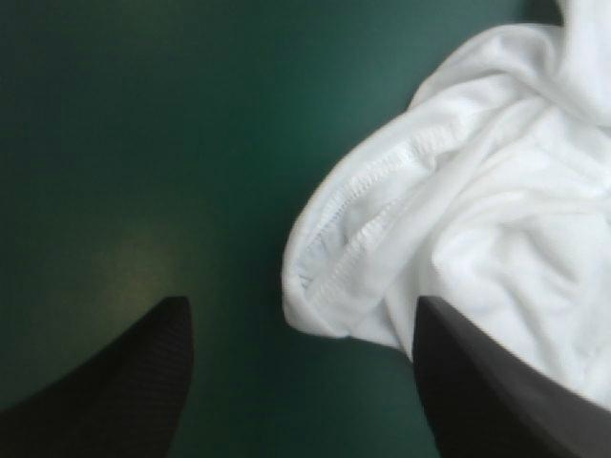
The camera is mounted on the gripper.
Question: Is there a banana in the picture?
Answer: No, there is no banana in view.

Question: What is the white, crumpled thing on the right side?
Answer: A piece of fabric

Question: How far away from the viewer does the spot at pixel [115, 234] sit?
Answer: It's roughly 18.2 cm from the lens.

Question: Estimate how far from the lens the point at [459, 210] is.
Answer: About 16.0 cm from the camera.

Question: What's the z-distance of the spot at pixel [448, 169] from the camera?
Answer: Close to 16.1 cm.

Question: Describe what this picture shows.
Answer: A crumpled piece of white fabric lies on a dark green surface, with two dark, blurry gripper fingers at the bottom edge.

